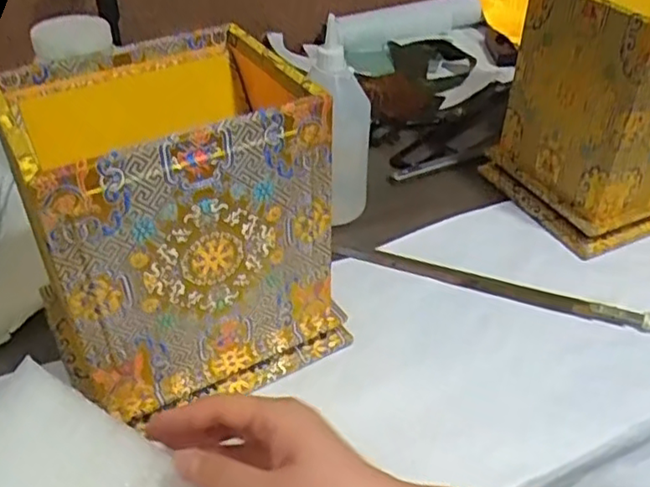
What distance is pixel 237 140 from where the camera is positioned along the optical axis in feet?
1.235

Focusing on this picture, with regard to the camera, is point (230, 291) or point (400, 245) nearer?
point (230, 291)

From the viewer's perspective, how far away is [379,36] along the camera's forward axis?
1040 mm

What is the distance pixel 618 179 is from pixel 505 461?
0.898 feet

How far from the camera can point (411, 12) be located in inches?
39.57

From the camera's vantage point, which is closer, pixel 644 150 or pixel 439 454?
pixel 439 454

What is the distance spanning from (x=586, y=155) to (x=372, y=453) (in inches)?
12.77

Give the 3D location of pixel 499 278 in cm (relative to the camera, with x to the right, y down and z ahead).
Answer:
(16.0, 3.2, 59.3)

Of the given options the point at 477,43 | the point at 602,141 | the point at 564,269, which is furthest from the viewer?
the point at 477,43

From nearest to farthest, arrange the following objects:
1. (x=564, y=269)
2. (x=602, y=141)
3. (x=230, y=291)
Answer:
(x=230, y=291) < (x=602, y=141) < (x=564, y=269)

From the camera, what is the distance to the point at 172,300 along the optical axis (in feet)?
1.370

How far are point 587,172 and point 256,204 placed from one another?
337 mm

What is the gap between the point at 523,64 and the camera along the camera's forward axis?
0.642m

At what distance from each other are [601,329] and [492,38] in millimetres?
585

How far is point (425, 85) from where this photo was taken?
0.889 metres

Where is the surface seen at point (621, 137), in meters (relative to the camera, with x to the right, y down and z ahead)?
(0.251, -0.090, 0.547)

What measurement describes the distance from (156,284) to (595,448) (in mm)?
327

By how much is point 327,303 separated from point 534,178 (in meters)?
0.285

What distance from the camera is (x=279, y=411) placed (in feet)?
1.234

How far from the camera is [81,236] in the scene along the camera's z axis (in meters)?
0.355

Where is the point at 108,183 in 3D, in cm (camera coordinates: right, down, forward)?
(-11.6, -3.2, 34.7)

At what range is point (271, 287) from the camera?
461 mm

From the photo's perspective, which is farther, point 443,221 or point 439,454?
point 443,221
